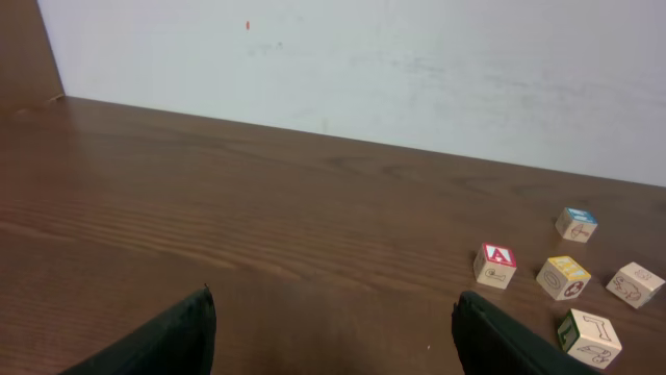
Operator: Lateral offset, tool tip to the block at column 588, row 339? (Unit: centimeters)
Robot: 20.0 centimeters to the right
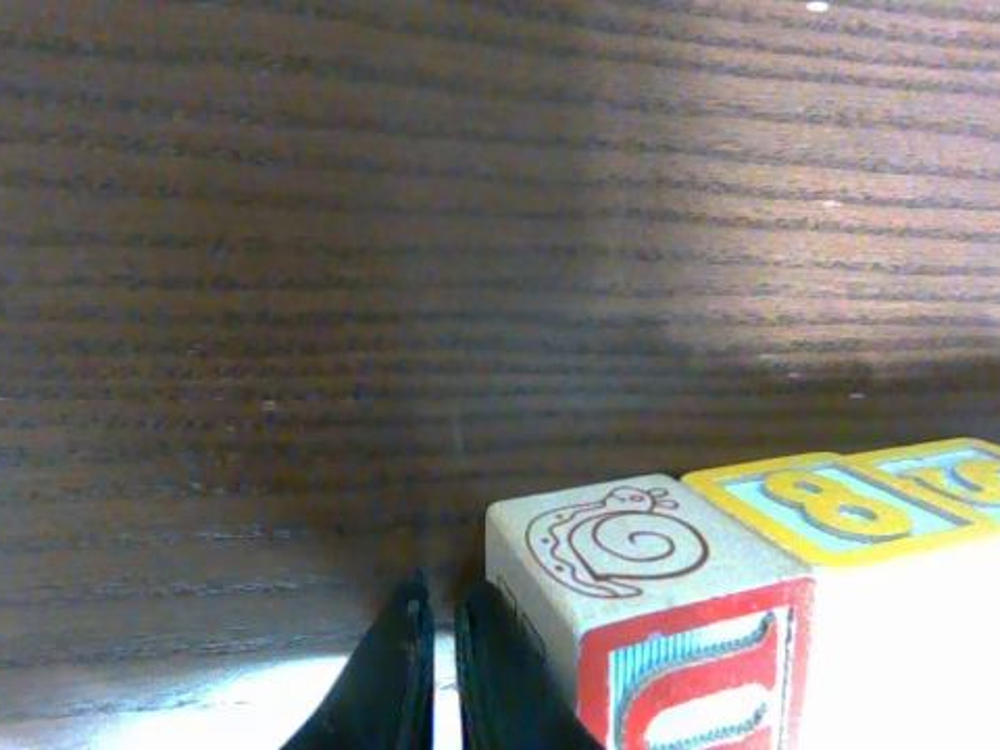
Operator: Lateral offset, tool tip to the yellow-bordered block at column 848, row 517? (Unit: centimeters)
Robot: 5.4 centimeters to the right
